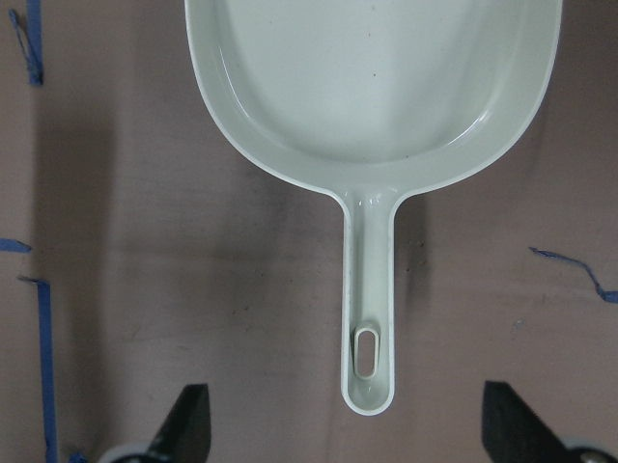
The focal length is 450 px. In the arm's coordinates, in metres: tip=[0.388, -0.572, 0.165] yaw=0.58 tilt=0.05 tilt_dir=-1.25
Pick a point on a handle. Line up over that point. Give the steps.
Handle: pixel (368, 319)
Where the gripper would land: (330, 270)
Error right in the image: about 0.019 m
Error up in the image: about -0.010 m
Image right, in the arm's axes = (cos(yaw), sin(yaw)) = (cos(0.58), sin(0.58)) = (0.836, 0.548)
Image up, in the arm's axes = (-sin(yaw), cos(yaw)) = (-0.548, 0.836)
Move = error right * image right + error up * image up = 0.019 * (0.836, 0.548) + (-0.010) * (-0.548, 0.836) = (0.021, 0.002) m
Target = tip + move = (0.388, -0.572) + (0.021, 0.002) = (0.409, -0.570) m
Length of the move = sqrt(0.021^2 + 0.002^2) = 0.021 m
Lined up to begin with (within 0.02 m)? 0.021 >= 0.02, so no
